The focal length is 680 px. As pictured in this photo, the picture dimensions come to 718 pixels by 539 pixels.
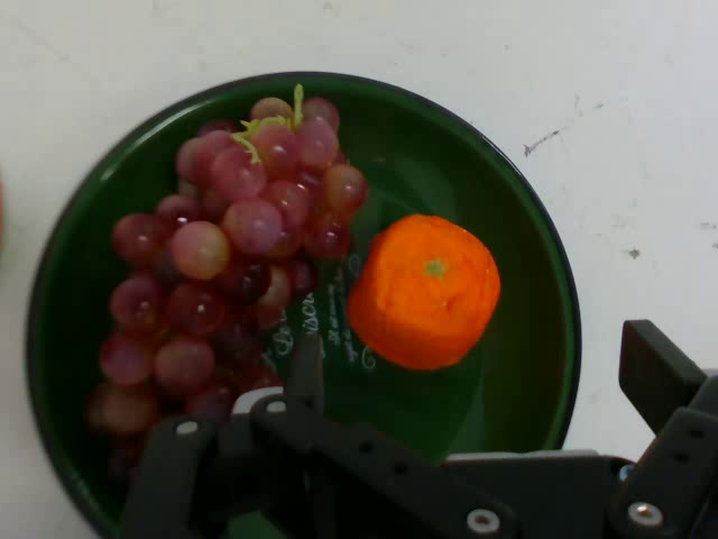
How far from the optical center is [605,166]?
0.339 m

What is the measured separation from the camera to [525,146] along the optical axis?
33.9cm

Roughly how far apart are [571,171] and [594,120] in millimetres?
31

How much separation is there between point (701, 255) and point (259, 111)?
0.219 metres

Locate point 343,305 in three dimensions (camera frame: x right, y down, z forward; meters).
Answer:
(-0.007, 0.017, 0.307)

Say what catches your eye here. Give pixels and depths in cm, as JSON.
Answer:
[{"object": "green plate", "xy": [528, 371], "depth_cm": 29.1}]

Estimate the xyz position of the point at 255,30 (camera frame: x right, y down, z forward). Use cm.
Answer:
(-5.3, -12.1, 34.6)

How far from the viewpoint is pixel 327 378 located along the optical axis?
298 mm

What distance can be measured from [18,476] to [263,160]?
0.537 ft

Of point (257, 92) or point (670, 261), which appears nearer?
point (257, 92)

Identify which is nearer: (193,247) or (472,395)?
(193,247)

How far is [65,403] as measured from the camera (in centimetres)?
26.3

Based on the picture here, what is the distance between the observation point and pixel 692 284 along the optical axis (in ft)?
1.065

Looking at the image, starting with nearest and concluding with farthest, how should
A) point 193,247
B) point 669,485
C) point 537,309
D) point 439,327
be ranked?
1. point 669,485
2. point 193,247
3. point 439,327
4. point 537,309

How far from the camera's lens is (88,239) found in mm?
280

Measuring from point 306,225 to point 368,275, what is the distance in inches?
1.31

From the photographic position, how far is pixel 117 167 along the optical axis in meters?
0.285

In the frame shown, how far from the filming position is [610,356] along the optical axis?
0.312m
